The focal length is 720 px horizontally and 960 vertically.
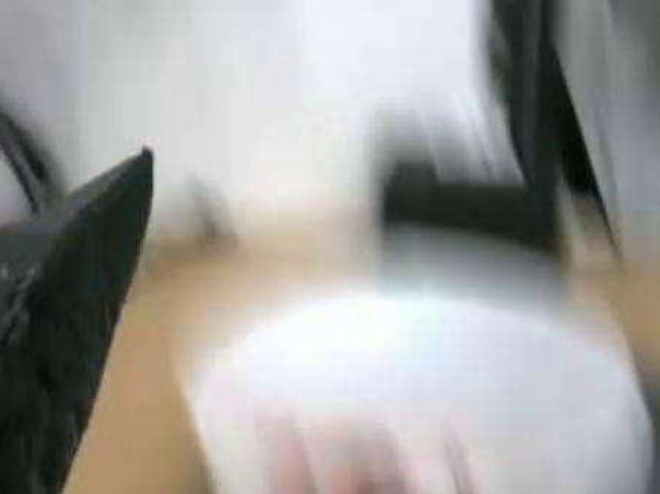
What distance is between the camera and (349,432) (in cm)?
45.7

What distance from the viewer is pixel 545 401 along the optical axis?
0.410 metres

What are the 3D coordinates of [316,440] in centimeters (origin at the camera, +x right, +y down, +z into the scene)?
(-0.6, 8.9, 44.8)

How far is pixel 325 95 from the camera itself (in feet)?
2.854

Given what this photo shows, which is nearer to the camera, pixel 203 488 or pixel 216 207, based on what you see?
pixel 203 488

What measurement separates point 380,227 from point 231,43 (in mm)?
275

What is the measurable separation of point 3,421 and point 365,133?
0.797 metres

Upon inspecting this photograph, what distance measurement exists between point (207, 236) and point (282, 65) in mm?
190

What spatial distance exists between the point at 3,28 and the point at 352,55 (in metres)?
0.431

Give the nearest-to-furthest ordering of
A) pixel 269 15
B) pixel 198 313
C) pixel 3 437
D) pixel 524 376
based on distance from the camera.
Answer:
pixel 3 437 → pixel 524 376 → pixel 198 313 → pixel 269 15

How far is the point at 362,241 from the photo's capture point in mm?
897

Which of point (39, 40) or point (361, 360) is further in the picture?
point (39, 40)

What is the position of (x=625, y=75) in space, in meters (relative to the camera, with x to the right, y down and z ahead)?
(1.219, -0.529, 2.835)

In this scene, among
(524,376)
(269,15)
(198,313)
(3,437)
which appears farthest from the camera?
(269,15)

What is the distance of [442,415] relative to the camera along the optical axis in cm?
45.3

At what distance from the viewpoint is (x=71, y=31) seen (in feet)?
3.012

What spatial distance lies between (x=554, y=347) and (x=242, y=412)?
182 mm

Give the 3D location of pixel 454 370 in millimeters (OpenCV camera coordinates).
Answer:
(81, 59, 456)

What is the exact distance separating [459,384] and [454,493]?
0.168ft

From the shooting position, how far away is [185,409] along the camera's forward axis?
0.566m

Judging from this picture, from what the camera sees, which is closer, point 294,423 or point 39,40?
point 294,423

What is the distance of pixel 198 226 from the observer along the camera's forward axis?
0.937 m

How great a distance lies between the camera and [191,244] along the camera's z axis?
0.914m
